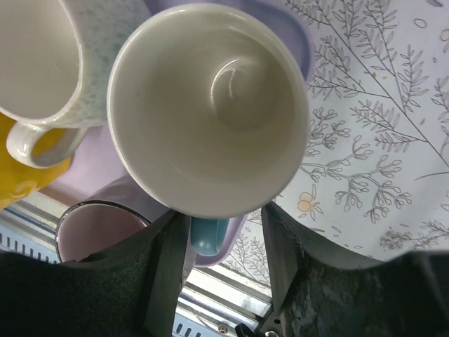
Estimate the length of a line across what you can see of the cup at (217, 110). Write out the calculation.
Actual size ≈ 7.9 cm
Opposite edges: (107, 110), (308, 110)
Size in pixels = 308 - 107 = 201 px
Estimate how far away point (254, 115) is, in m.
0.196
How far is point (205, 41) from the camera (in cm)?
12.9
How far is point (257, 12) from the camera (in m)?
0.177
